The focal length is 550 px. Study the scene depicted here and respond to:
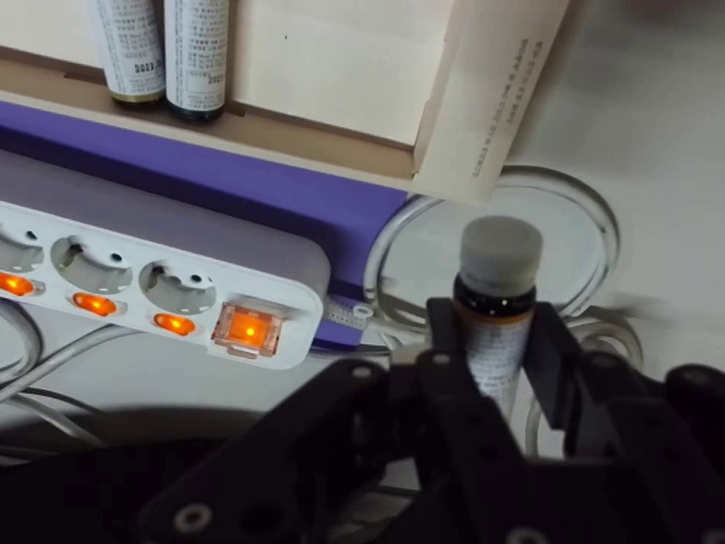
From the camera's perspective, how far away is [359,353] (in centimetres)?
37.1

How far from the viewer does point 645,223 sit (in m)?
0.293

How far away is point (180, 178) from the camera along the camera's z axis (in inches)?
11.52

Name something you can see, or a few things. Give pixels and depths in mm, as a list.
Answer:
- pale cap [501, 254]: 146 mm
- bottle [499, 310]: 151 mm
- tray [492, 99]: 223 mm

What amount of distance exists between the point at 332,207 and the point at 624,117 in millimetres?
151

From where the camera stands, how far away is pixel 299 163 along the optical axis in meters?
0.252

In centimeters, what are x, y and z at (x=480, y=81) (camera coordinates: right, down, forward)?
(4.7, -7.6, 22.0)

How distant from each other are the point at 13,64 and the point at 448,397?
0.831ft

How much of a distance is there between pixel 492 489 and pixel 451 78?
0.594 feet

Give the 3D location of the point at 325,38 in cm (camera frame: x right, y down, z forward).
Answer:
(-1.6, -10.0, 23.9)

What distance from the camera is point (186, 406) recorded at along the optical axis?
428 mm

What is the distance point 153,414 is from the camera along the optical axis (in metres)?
0.438

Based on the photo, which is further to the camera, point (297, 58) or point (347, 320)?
point (347, 320)

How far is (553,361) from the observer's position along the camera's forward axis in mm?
138

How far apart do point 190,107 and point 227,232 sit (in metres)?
0.072

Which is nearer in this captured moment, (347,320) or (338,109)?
(338,109)

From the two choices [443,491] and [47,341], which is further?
[47,341]

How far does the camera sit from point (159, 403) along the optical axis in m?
0.429
